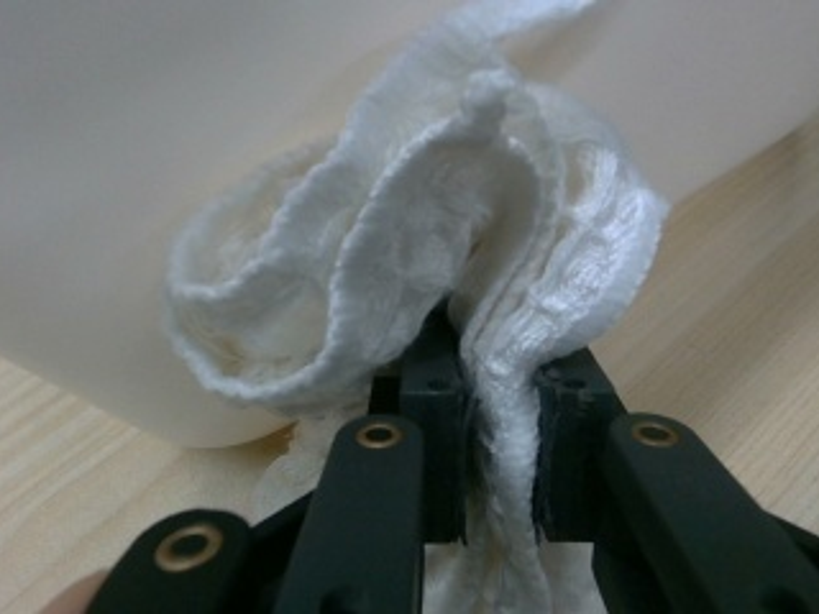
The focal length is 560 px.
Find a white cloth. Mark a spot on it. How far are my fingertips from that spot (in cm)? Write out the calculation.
Where the fingertips would meet: pixel (485, 344), depth ~ 11.4 cm
White cloth: pixel (477, 200), depth ~ 8.5 cm
Ahead = object depth - fingertip depth = 8.5 - 11.4 = -2.9 cm
Right of the fingertips ~ -0.4 cm
Down from the fingertips ~ -2.4 cm
Total distance = sqrt(ahead**2 + right**2 + down**2) = sqrt((-2.9)**2 + (-0.4)**2 + (-2.4)**2) = 3.8 cm
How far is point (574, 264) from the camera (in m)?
0.083
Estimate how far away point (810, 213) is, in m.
0.179
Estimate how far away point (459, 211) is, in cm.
8.5
